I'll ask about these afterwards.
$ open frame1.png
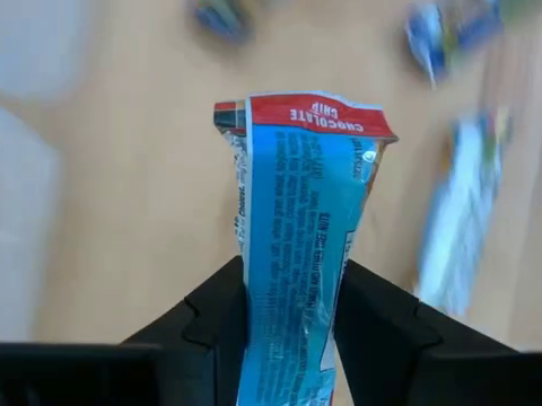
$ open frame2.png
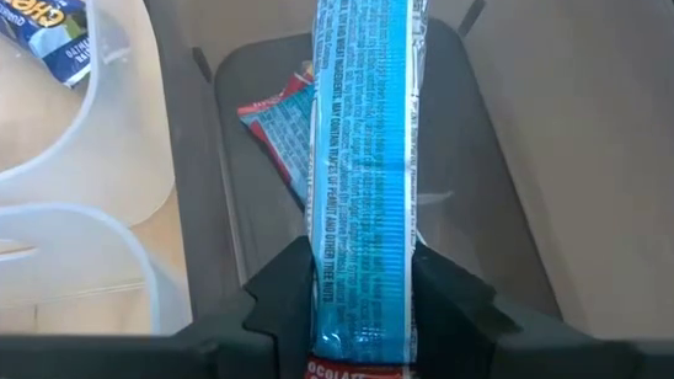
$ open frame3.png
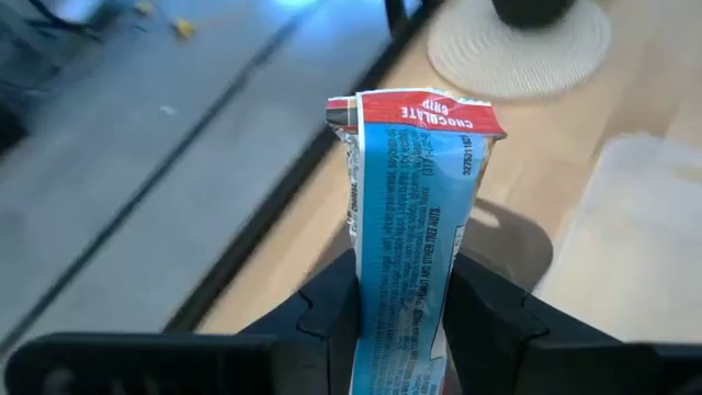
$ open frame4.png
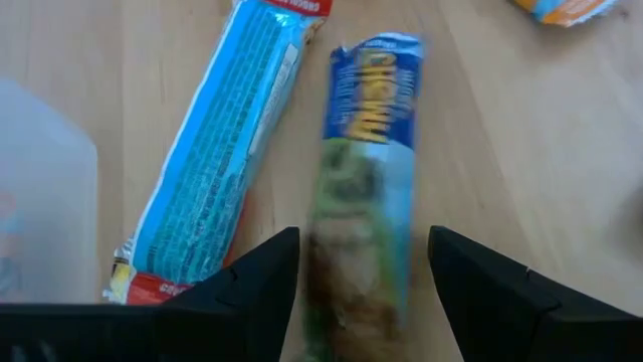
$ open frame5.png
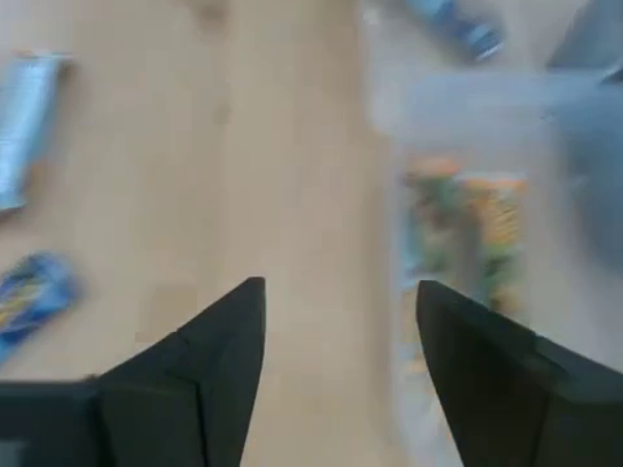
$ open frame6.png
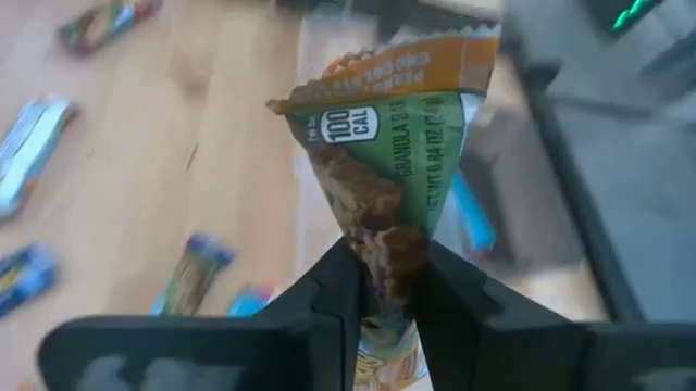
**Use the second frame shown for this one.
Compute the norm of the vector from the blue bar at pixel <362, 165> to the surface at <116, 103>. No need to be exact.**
approx 7 centimeters

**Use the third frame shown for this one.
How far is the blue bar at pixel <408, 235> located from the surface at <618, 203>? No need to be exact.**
Straight line: 32 centimeters.

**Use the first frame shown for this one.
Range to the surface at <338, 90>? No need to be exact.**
It's 23 centimeters away.

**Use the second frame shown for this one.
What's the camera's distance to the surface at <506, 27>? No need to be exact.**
Depth: 20 centimeters.

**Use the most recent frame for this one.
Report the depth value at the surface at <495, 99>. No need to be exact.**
I'd estimate 57 centimeters.

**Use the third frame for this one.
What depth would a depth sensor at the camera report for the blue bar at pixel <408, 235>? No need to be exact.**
Roughly 8 centimeters.

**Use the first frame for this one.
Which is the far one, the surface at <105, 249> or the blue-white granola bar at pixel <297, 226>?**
The surface at <105, 249> lies farther out.

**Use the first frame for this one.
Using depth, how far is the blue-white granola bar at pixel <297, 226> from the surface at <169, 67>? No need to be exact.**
Looks like 18 centimeters.

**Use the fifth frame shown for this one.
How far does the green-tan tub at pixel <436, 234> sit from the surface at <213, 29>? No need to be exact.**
Around 23 centimeters.

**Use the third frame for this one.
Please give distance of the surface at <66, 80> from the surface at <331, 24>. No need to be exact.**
About 189 centimeters.

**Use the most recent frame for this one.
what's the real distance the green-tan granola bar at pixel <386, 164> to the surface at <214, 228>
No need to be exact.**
Straight line: 29 centimeters.

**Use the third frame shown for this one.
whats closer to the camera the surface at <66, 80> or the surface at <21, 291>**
The surface at <21, 291>, I think.

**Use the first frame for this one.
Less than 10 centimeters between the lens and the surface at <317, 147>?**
yes

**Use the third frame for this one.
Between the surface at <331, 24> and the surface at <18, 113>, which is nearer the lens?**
It looks like the surface at <331, 24> is nearer.

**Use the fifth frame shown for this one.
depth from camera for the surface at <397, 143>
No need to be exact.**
Roughly 30 centimeters from the viewpoint.

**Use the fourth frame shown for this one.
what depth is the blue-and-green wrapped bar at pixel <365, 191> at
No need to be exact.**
Depth: 10 centimeters.

